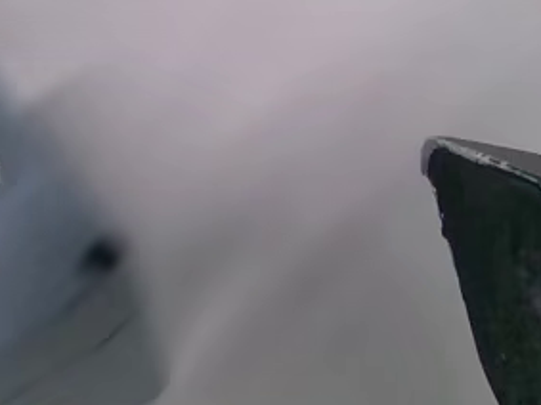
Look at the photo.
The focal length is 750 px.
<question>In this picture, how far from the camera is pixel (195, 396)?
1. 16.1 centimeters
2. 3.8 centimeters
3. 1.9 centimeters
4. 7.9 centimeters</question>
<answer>1</answer>
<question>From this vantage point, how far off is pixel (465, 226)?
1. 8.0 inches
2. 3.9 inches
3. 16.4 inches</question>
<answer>2</answer>
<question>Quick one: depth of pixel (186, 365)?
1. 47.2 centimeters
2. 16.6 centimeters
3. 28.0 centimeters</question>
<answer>2</answer>
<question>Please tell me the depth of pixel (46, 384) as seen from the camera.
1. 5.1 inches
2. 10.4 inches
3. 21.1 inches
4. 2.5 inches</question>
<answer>1</answer>
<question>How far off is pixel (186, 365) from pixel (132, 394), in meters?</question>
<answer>0.013 meters</answer>
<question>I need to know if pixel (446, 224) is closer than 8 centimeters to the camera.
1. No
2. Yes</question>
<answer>1</answer>
